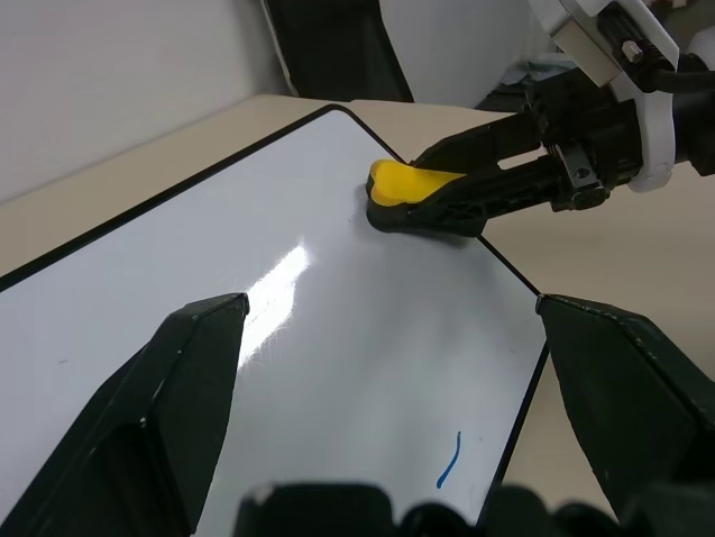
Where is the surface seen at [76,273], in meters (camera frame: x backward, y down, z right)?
(-0.155, 0.002, -0.099)

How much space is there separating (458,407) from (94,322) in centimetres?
15.5

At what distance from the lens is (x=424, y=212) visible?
0.749ft

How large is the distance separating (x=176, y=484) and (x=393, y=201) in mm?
184

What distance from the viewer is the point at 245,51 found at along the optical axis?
2.608 ft

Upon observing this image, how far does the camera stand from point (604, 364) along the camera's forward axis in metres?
0.08

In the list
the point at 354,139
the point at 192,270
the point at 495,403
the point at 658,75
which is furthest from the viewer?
the point at 354,139

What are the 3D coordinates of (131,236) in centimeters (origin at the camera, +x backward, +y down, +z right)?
(-17.2, -1.2, -8.8)

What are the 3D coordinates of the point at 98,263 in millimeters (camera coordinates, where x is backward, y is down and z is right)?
(-161, -2, -94)

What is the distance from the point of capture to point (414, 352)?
211 millimetres

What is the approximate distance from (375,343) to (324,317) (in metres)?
0.03

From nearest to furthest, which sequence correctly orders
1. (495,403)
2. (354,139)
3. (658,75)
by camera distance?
(658,75)
(495,403)
(354,139)

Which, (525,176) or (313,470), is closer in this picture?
(313,470)

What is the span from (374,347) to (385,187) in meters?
0.08

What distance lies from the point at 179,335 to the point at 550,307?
3.05 inches

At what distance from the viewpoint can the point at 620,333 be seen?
2.91 inches

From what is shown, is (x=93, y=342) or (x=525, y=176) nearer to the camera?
(x=93, y=342)

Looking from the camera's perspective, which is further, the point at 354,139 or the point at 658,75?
the point at 354,139

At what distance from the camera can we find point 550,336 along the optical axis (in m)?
0.10

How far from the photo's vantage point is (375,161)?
0.25 metres

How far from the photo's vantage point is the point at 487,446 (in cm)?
20.2

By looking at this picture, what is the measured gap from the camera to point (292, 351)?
0.592ft

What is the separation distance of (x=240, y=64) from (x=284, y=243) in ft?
2.33
